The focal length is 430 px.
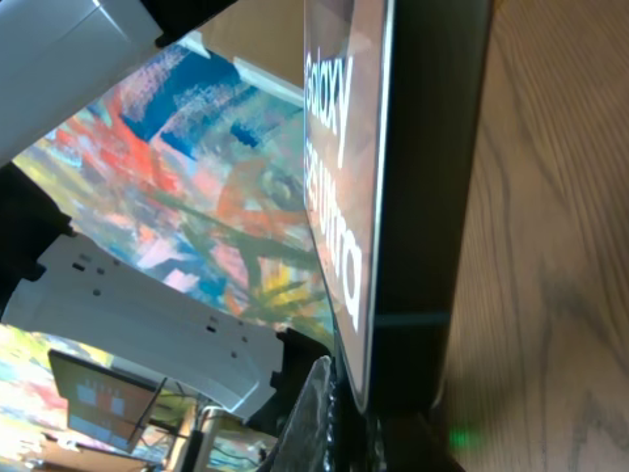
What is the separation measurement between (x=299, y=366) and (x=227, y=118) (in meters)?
0.65

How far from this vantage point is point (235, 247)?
116.8cm

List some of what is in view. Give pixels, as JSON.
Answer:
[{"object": "phone", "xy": [430, 197]}]

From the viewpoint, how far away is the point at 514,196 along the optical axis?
412mm

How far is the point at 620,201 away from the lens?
0.29 meters

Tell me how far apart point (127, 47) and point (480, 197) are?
1.268ft

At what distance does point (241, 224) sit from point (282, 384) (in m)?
0.78

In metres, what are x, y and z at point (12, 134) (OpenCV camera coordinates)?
(-0.163, -0.055, 0.238)

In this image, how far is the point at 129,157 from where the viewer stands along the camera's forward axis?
1.00 m

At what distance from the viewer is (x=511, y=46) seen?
531 millimetres

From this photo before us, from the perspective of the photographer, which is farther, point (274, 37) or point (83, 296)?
point (274, 37)

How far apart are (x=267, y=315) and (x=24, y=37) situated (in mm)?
1229

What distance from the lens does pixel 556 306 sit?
0.31 m

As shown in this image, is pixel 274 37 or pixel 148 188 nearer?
pixel 274 37

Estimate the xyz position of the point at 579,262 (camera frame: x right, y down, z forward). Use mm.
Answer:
(201, 20, 307)

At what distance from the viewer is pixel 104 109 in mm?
915

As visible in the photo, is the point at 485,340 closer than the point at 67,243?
No

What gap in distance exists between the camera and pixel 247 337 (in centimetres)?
34.5
